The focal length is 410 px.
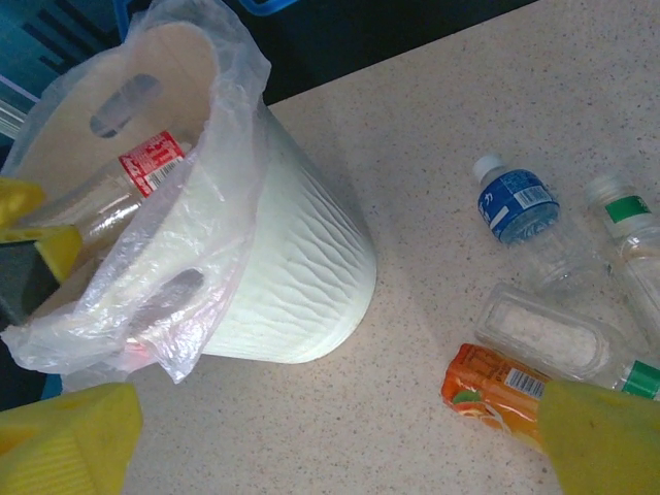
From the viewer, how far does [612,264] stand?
371 millimetres

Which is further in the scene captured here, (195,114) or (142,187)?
(195,114)

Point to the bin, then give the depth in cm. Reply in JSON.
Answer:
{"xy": [300, 279], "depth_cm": 34.8}

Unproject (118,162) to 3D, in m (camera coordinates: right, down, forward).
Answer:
(-0.174, -0.073, 0.326)

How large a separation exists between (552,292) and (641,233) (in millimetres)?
90

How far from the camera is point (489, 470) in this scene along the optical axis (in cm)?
36.1

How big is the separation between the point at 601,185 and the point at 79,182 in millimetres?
492

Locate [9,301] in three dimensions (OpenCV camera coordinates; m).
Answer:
(-0.198, 0.031, 0.246)

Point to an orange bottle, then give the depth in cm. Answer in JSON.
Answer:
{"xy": [495, 387], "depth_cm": 32.9}

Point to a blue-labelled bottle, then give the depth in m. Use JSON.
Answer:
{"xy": [516, 201], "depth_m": 0.374}

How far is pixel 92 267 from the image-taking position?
300 millimetres

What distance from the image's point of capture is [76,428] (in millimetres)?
72

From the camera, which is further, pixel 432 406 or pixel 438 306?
pixel 438 306

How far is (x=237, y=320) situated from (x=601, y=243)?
1.128 feet

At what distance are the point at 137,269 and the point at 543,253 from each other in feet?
1.217

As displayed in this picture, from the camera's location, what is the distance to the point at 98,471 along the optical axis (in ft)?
0.256

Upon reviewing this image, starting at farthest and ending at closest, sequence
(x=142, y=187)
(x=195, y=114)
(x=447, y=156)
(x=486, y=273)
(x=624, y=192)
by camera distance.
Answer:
(x=447, y=156), (x=486, y=273), (x=195, y=114), (x=624, y=192), (x=142, y=187)

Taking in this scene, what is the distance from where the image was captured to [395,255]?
48.7 cm

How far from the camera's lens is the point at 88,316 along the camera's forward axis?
0.215 meters

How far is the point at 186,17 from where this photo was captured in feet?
1.034
